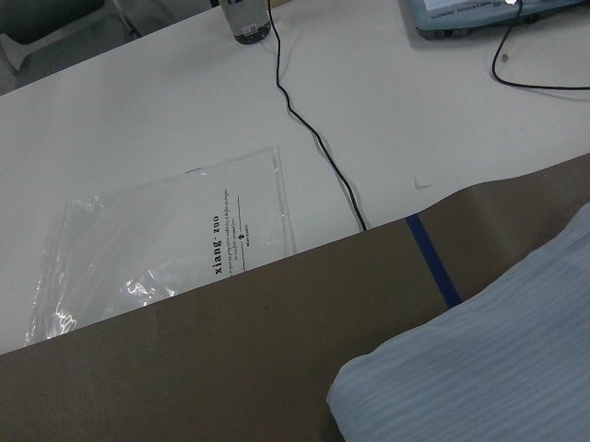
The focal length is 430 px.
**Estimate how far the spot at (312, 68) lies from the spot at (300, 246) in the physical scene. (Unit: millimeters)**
320mm.

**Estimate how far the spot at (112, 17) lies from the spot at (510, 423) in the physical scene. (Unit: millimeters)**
1913mm.

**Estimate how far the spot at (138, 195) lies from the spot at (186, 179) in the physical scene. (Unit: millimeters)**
74mm.

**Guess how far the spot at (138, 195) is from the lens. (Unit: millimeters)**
609mm.

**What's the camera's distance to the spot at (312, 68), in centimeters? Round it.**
66cm.

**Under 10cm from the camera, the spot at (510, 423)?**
Nope.

